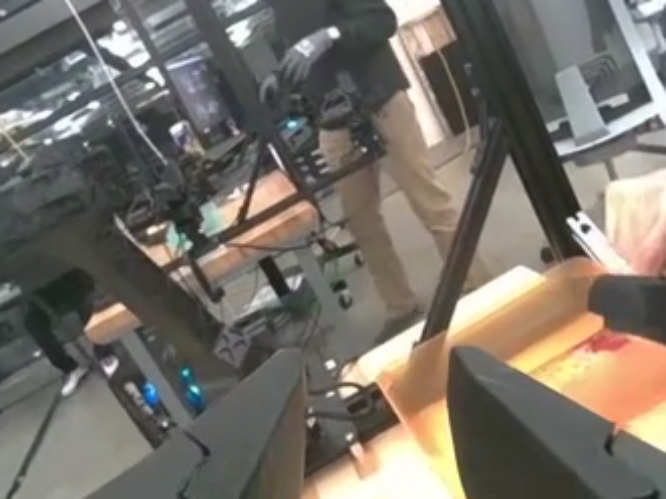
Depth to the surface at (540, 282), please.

Roughly 0.699 m.

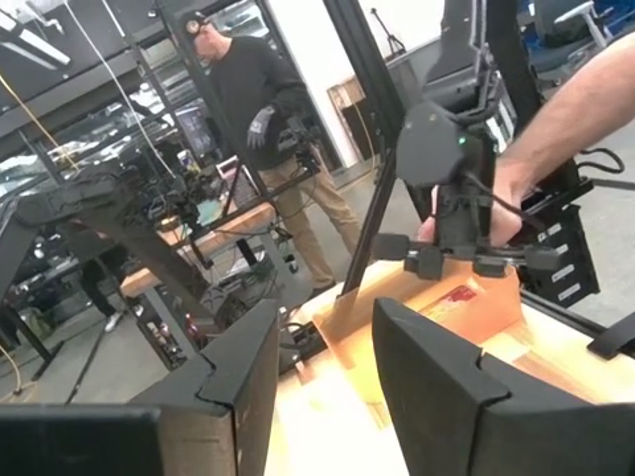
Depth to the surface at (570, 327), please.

Roughly 0.522 m.

